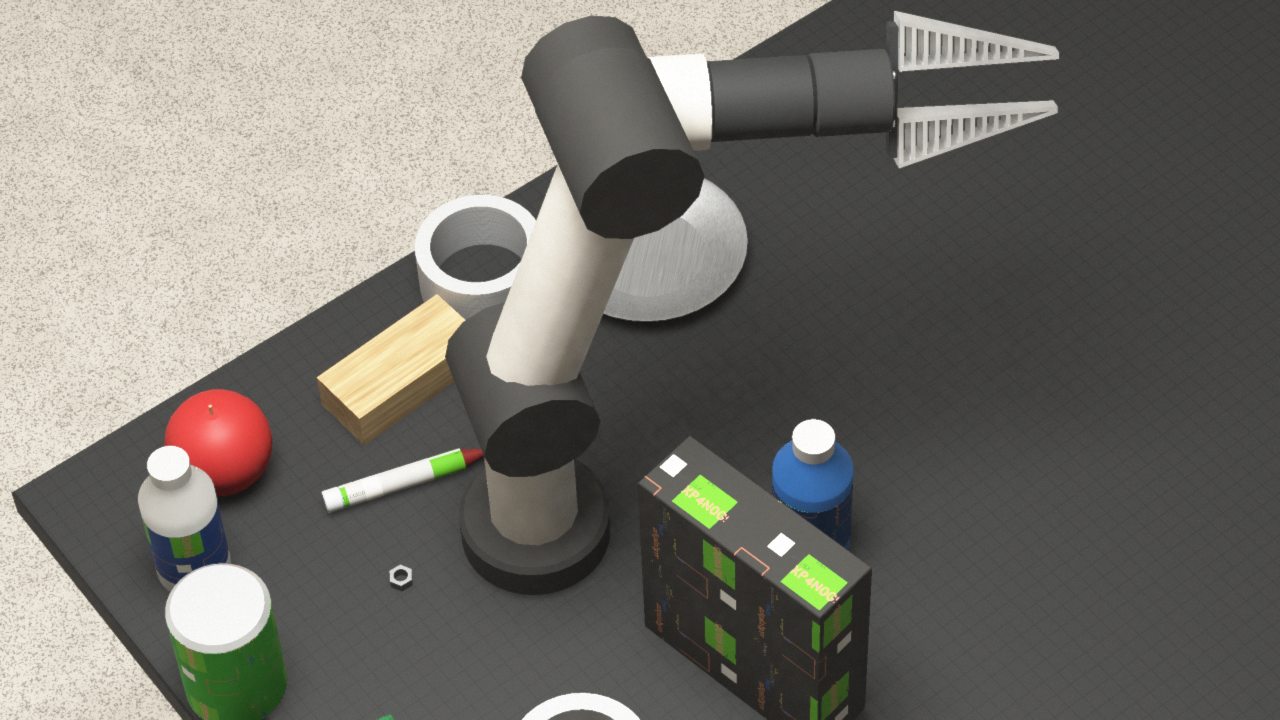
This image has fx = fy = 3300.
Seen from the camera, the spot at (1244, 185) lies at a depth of 2.65 metres.
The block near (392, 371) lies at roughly 2.52 metres from the camera.
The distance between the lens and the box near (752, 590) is 2.25 metres.
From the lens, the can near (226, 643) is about 2.29 metres away.
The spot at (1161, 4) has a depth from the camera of 2.77 metres.
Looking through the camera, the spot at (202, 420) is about 2.45 metres away.
